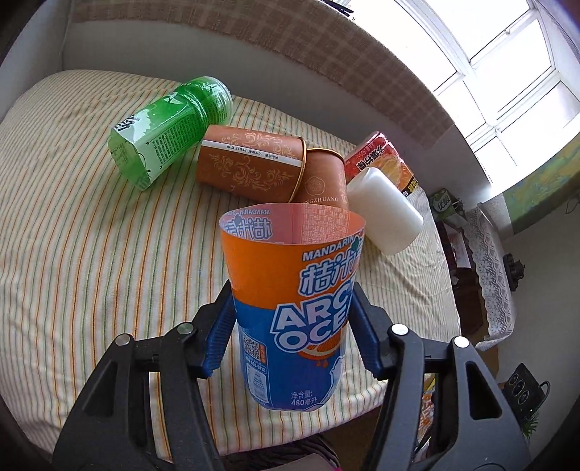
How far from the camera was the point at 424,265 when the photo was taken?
1.117 ft

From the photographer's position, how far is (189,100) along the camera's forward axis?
152 millimetres

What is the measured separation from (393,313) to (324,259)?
23.7 centimetres

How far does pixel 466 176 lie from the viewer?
655mm

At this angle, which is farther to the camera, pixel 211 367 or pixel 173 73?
pixel 173 73

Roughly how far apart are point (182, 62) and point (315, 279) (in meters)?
0.425

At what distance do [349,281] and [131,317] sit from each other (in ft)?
0.474

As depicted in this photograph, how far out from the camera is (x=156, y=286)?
0.451ft

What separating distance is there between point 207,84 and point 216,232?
0.456ft

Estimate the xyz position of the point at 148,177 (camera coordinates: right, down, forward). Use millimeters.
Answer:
(-105, -39, 137)

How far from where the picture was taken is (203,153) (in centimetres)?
15.6

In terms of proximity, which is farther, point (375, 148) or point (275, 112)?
point (275, 112)

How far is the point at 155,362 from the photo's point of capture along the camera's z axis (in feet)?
0.202

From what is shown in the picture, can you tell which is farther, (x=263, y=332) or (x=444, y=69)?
(x=444, y=69)

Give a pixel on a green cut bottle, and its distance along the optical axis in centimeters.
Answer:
(170, 127), 14.0 centimeters

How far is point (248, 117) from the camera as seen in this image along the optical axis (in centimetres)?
27.1

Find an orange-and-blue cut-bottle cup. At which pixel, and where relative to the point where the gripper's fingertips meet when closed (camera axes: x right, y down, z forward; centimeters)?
(294,301), offset (0.1, -0.9, -5.3)

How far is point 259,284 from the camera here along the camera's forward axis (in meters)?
0.077

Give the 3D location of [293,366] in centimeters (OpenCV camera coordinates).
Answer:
(0.1, 6.2, 8.8)
